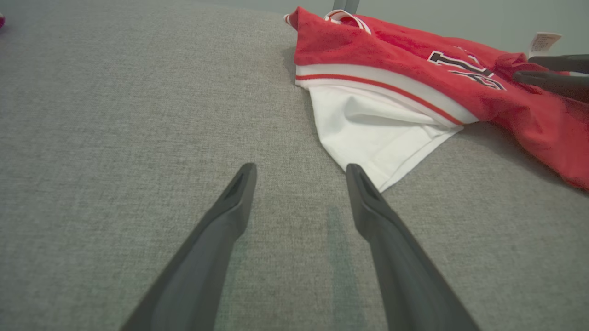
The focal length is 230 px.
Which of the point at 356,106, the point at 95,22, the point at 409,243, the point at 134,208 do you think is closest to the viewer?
the point at 409,243

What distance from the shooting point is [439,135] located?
16.4 centimetres

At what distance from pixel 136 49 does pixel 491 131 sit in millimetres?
300

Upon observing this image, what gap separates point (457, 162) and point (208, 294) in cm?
16.9

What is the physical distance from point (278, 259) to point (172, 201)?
5.8 cm

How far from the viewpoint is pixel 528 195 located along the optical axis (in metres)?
0.15

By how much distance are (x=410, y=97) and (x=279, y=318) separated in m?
0.16

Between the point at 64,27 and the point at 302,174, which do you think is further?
the point at 64,27

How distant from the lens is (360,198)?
0.283 ft

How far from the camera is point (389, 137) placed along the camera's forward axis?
154mm

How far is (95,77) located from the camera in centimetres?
15.2

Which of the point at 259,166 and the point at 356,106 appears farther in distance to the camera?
the point at 356,106

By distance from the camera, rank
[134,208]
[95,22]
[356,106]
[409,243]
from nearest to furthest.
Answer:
[409,243] < [134,208] < [356,106] < [95,22]

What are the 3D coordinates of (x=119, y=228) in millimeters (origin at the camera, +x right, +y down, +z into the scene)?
(-78, 31, 98)

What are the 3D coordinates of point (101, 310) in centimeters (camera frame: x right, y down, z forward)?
(-7.4, 5.8, 8.2)

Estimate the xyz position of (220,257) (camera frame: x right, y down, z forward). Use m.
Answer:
(-0.023, 0.032, 0.072)

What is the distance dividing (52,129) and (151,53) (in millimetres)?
91

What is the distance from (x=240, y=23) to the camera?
24.2cm

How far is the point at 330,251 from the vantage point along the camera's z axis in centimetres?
10.8

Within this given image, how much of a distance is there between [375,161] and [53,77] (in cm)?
22.3

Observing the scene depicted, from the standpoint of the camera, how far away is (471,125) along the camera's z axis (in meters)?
0.18

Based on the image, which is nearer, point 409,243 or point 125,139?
point 409,243

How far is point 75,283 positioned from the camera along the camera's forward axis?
0.09 meters
